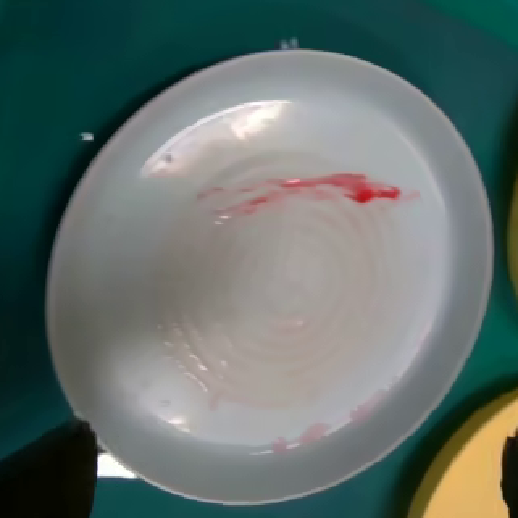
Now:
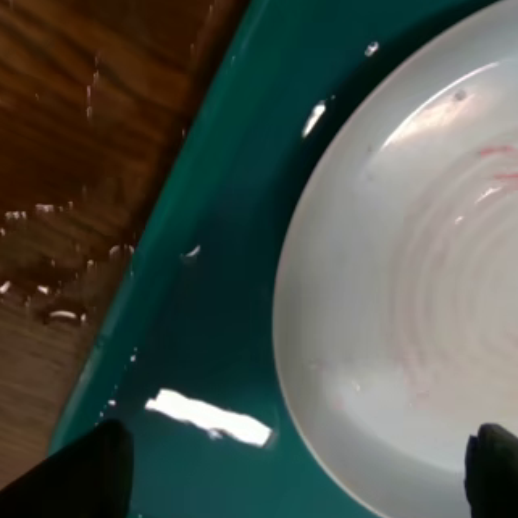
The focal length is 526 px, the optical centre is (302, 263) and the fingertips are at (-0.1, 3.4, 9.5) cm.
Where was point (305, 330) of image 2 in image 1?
[98, 372]
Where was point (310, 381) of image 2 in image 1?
[117, 413]
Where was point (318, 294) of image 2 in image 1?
[100, 338]
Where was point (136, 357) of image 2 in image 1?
out of view
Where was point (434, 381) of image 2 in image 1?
[225, 380]
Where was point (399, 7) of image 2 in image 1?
[96, 98]
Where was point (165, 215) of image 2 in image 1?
out of view
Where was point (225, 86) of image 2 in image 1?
out of view
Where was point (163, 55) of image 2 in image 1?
out of view
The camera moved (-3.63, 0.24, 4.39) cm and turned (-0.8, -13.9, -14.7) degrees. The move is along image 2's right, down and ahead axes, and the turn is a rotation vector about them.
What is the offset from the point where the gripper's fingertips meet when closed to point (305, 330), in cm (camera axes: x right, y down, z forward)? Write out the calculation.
In image 1: (98, 372)
Lens distortion: small
Corrected for the turn = (98, 372) rotated by (0.8, 13.9, 14.7) degrees = (215, 322)
Parallax in x = 215 - 305 = -90 px
Pixels from centre = 215 - 302 = -87 px
Depth = (focal length · move right - pixels from centre · move ahead) / parallax = (526 · (-3.63) - (-87) · 4.39) / (-90) = (-1909.38 - (-381.93)) / (-90) = -1527.45 / (-90) = 17.0 cm
Right of the camera = (x - centre x) · depth / focal length = (305 - 302) · 17.0 / 526 = 0.1 cm
Down from the camera = (y - centre y) · depth / focal length = (330 - 263) · 17.0 / 526 = 2.2 cm
From the fingertips = (right, down, depth) - fingertips = (0.1, 2.2, 17.0) - (-0.1, 3.4, 9.5) = (0.2, -1.2, 7.5) cm
Is that point where the fingertips would close? no
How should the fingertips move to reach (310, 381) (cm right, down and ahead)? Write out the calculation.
In image 1: (117, 413)
Lens distortion: small
Corrected for the turn = (117, 413) rotated by (0.8, 13.9, 14.7) degrees = (222, 364)
Parallax in x = 222 - 310 = -88 px
Pixels from centre = 222 - 302 = -80 px
Depth = (focal length · move right - pixels from centre · move ahead) / parallax = (526 · (-3.63) - (-80) · 4.39) / (-88) = (-1909.38 - (-351.2)) / (-88) = -1558.18 / (-88) = 17.7 cm
Right of the camera = (x - centre x) · depth / focal length = (310 - 302) · 17.7 / 526 = 0.3 cm
Down from the camera = (y - centre y) · depth / focal length = (381 - 263) · 17.7 / 526 = 4.0 cm
From the fingertips = (right, down, depth) - fingertips = (0.3, 4.0, 17.7) - (-0.1, 3.4, 9.5) = (0.4, 0.6, 8.2) cm
Is that point where the fingertips would close? no
